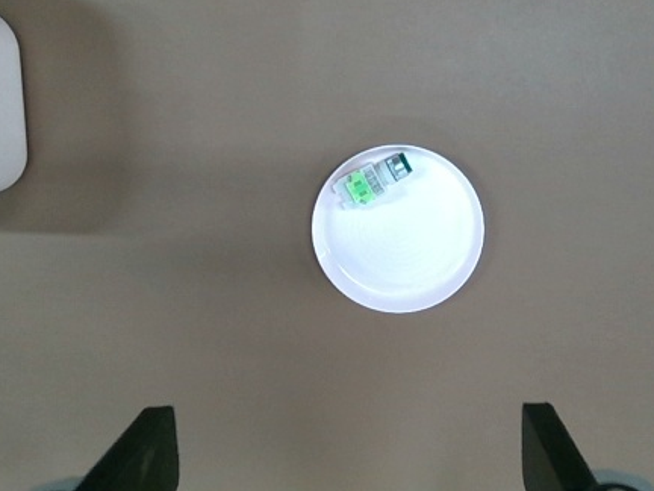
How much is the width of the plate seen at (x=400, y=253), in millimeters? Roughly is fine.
About 184 millimeters, judging by the image.
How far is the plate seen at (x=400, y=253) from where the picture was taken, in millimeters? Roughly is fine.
650 millimeters.
